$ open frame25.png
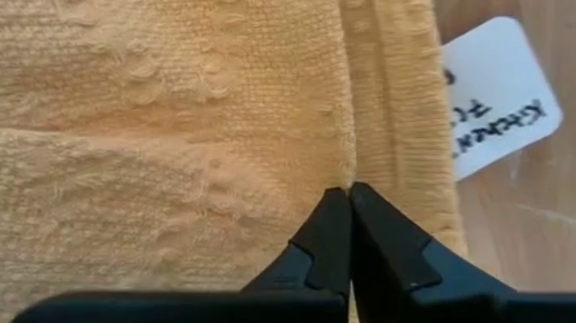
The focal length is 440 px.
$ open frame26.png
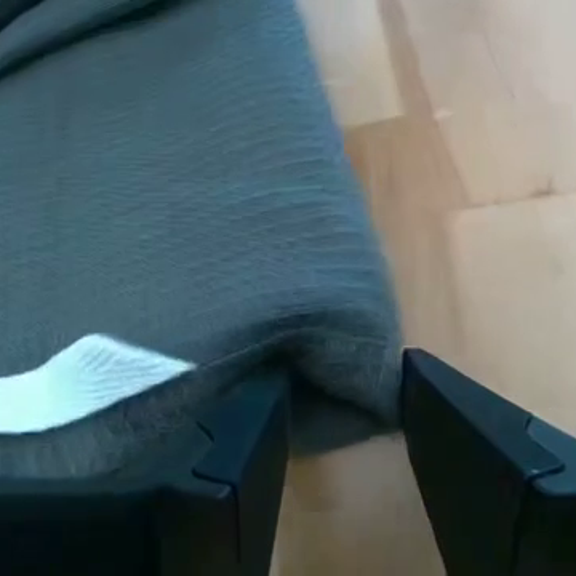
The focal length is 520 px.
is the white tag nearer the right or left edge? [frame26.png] left
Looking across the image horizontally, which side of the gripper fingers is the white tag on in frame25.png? right
